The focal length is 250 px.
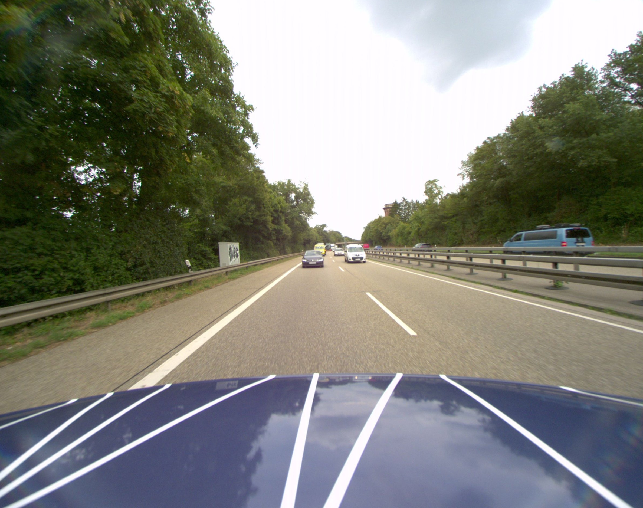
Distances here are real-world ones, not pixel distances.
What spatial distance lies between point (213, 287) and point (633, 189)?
33607 mm

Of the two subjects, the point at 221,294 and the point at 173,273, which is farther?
the point at 173,273

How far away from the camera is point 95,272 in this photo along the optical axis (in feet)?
24.6

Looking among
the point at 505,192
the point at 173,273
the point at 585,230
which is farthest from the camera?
the point at 505,192

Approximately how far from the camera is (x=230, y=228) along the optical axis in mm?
22069

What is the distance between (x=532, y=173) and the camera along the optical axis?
2497 centimetres

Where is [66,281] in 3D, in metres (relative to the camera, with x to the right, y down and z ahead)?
(-6.94, 0.75, 6.56)

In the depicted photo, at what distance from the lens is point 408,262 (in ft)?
63.0

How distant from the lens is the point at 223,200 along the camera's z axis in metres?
22.8

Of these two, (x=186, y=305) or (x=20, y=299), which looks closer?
(x=20, y=299)

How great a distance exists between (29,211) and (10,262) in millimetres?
1823

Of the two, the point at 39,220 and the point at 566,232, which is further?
the point at 566,232

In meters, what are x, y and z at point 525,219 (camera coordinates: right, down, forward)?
(24.33, -4.08, 29.85)

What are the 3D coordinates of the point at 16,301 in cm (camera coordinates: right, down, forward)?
(-707, 109, 558)

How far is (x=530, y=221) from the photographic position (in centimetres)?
2936

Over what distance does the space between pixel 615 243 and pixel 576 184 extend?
49.2 ft

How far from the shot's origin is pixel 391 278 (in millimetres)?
12411

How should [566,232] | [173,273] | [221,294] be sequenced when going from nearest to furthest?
[221,294] → [173,273] → [566,232]

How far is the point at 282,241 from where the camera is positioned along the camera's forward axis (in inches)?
1890

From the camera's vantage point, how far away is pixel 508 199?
3172 centimetres

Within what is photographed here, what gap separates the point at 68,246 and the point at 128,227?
7.10ft

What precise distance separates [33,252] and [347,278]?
37.5 ft

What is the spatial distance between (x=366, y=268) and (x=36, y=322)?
55.7 feet
